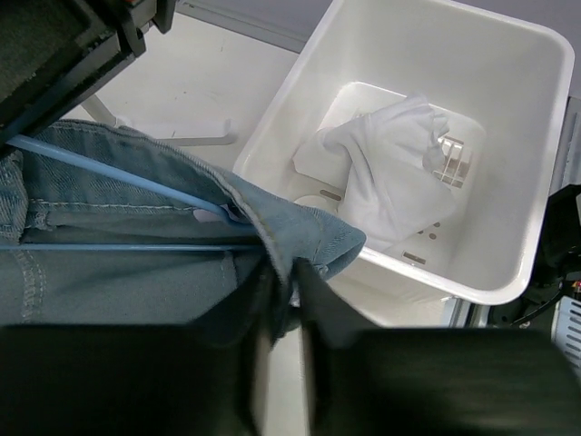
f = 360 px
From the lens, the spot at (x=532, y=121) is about 39.8 cm away.
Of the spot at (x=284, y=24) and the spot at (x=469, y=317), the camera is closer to the spot at (x=469, y=317).
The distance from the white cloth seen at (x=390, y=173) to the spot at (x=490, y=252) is 13.0 cm.
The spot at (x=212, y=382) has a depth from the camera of 4.8 cm.
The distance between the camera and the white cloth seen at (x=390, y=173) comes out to 38.9 cm.
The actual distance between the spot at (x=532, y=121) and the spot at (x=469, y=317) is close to 24.5 cm.
